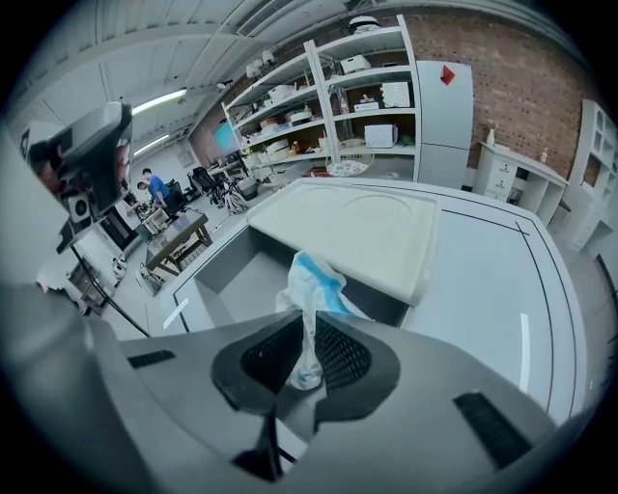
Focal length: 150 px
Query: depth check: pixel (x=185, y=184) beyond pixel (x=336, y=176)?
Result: Yes.
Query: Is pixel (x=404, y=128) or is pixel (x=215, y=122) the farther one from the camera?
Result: Pixel (x=215, y=122).
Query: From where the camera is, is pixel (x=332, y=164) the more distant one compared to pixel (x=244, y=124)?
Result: No.
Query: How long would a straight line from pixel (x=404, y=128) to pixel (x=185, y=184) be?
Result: 25.2 ft.
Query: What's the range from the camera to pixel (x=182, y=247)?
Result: 4.6 ft.
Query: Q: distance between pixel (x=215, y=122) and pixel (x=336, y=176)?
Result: 14.1 ft.
